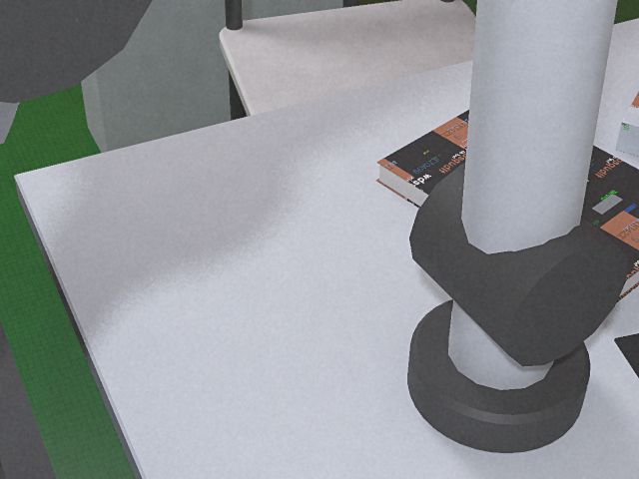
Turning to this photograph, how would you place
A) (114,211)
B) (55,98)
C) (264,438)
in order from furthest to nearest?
(55,98) → (114,211) → (264,438)

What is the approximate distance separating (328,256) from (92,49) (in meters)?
0.488

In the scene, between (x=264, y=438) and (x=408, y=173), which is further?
(x=408, y=173)

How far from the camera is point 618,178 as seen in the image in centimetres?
86.5

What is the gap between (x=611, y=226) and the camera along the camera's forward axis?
0.821 meters

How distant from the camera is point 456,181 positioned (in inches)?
25.37

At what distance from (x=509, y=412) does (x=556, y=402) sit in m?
0.030

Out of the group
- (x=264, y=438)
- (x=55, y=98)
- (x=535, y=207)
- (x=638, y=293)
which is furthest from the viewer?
(x=55, y=98)

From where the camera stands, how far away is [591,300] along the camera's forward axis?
2.069ft

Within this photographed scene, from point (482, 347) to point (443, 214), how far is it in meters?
0.085

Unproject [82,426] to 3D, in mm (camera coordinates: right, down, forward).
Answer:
(-383, 303, 1797)

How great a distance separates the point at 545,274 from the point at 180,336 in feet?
0.907

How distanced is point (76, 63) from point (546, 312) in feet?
1.141

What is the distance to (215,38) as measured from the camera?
223.4cm

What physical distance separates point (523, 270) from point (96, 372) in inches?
11.97

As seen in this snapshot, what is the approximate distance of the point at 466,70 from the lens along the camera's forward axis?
40.06 inches

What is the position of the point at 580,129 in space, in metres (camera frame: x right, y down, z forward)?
(0.130, -0.055, 0.554)

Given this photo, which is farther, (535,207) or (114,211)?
(114,211)

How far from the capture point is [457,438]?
682 mm

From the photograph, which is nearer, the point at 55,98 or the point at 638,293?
the point at 638,293

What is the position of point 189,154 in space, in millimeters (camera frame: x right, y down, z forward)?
(-107, -70, 915)

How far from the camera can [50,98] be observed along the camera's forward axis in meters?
2.518

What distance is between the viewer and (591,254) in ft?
1.975
